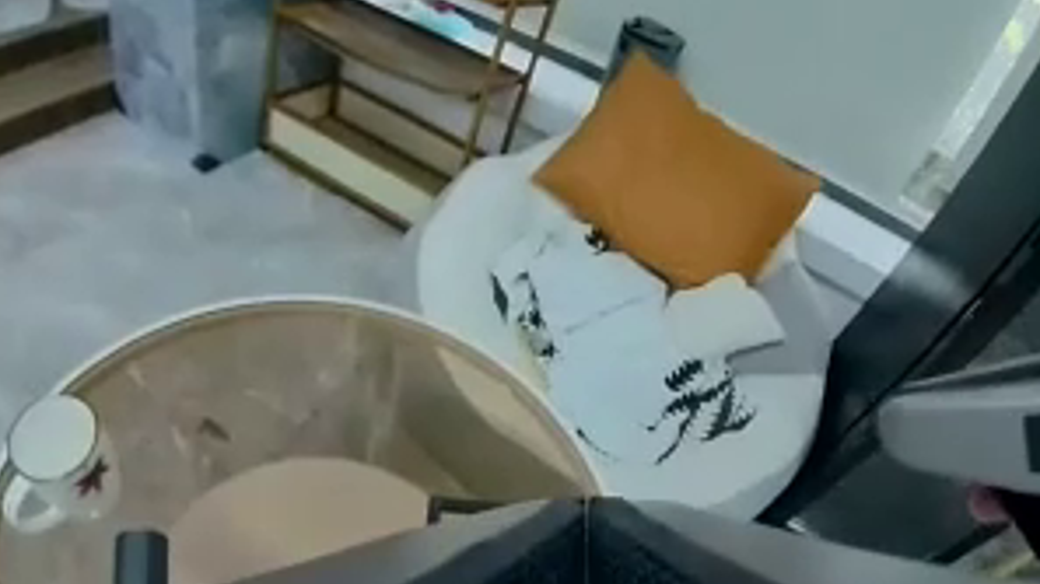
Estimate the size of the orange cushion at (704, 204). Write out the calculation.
Real span ≈ 52.1 cm
Edges: (585, 117), (772, 253)
Apparent span = √((772 - 585)² + (253 - 117)²) = 231 px
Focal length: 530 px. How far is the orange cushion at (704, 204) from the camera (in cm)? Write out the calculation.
Distance from the camera = focal length × real span / apparent span = 530 × 52.1 / 231 = 119.5 cm
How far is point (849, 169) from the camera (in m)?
1.392
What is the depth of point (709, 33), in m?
1.370
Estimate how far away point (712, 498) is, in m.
0.829
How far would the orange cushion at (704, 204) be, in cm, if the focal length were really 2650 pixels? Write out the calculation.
Distance from the camera = focal length × real span / apparent span = 2650 × 52.1 / 231 = 597.7 cm
